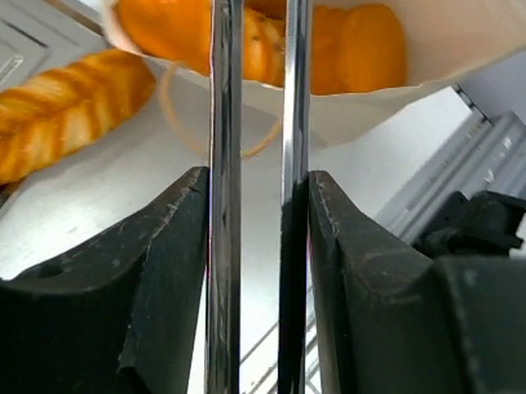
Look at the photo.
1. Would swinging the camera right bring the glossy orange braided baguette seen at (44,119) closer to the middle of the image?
no
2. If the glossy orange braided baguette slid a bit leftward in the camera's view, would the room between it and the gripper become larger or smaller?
larger
